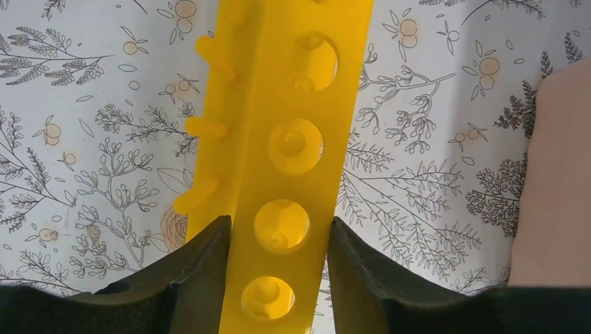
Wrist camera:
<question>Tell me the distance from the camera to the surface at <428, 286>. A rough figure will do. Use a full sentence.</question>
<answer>Seen from the camera, the surface at <428, 286> lies at a depth of 3 inches.</answer>
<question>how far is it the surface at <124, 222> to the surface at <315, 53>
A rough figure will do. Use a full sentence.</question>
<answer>The surface at <315, 53> lies at a distance from the surface at <124, 222> of about 7 inches.</answer>
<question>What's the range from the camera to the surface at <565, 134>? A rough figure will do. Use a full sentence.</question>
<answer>The surface at <565, 134> lies at roughly 8 inches from the camera.</answer>
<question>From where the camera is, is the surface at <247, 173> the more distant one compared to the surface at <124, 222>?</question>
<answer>No</answer>
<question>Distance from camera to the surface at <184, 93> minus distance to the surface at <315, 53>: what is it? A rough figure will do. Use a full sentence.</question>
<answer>The difference in camera distance, the surface at <184, 93> minus the surface at <315, 53>, is 3 inches.</answer>
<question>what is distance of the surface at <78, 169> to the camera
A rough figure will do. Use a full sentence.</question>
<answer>In this image, the depth of the surface at <78, 169> is roughly 8 inches.</answer>
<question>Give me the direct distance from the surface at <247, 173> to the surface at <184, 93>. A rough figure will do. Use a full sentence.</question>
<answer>The surface at <247, 173> and the surface at <184, 93> are 4 inches apart.</answer>
